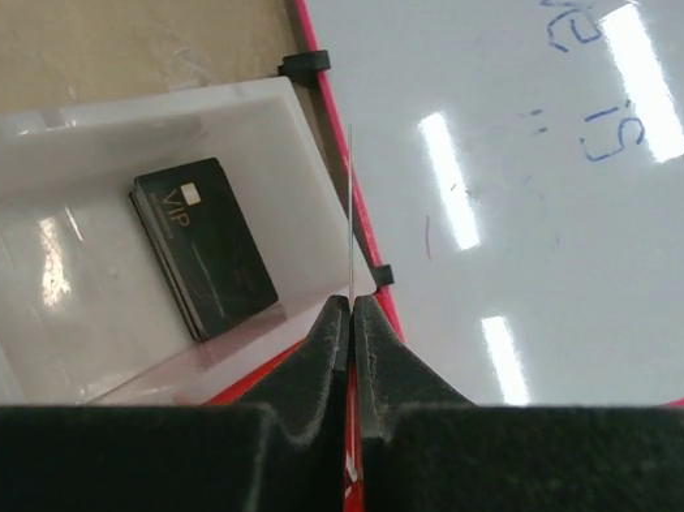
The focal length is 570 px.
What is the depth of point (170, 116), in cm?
23.5
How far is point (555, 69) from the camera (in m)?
0.393
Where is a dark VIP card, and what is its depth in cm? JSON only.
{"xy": [183, 198], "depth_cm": 30.1}
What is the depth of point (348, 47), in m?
0.392
